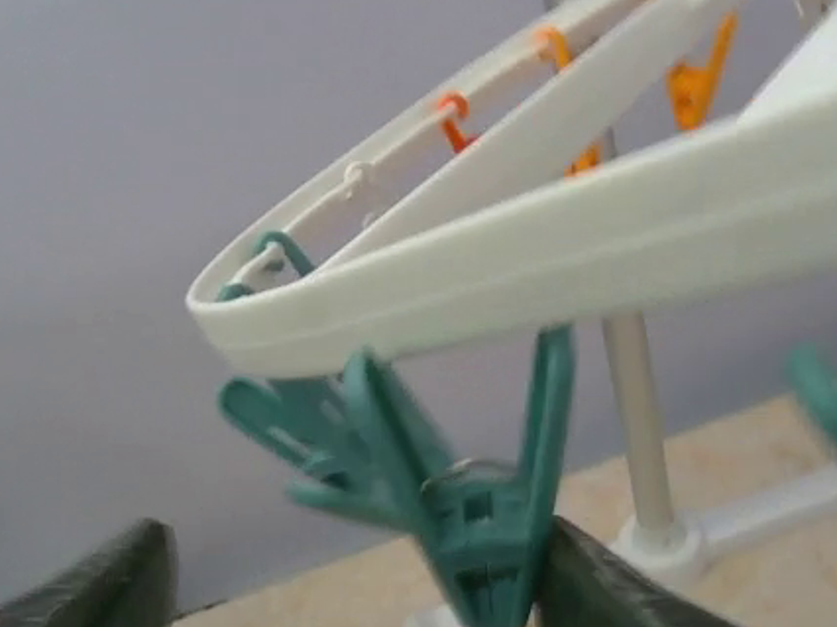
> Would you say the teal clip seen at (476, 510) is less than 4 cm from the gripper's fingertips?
Yep.
